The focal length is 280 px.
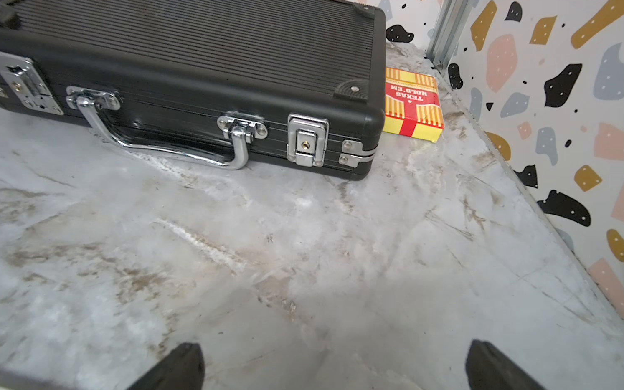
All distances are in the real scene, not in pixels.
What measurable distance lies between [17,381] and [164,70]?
6.68 inches

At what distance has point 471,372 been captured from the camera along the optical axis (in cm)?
9.0

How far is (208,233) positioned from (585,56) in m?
0.366

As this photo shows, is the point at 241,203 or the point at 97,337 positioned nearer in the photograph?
the point at 97,337

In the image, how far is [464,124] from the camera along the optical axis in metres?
0.297

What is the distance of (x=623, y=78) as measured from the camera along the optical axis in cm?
21.9

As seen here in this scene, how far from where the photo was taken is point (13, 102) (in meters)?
0.230

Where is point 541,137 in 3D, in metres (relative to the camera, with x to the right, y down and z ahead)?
(0.258, -0.060, 0.293)

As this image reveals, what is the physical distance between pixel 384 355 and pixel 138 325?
0.133 meters

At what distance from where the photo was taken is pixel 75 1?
24.3 cm

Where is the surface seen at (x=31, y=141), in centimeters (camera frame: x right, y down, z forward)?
(-20.9, -3.7, 23.1)

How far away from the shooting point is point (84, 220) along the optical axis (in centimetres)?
19.4

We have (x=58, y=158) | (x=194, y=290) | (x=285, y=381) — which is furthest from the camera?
(x=58, y=158)

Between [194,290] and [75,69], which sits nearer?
[194,290]

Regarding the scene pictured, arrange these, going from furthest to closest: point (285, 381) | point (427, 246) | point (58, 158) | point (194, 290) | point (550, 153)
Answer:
point (550, 153), point (58, 158), point (427, 246), point (194, 290), point (285, 381)

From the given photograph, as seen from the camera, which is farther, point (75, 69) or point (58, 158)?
point (58, 158)

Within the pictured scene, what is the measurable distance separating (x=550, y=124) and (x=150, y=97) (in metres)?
0.376

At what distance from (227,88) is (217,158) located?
51 millimetres

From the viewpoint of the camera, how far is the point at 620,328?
0.169m

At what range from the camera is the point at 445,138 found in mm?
279

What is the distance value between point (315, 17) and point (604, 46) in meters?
0.266

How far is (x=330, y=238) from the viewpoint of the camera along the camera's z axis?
0.197 m

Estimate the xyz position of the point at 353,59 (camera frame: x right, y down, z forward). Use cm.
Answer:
(3.5, -10.4, 23.1)
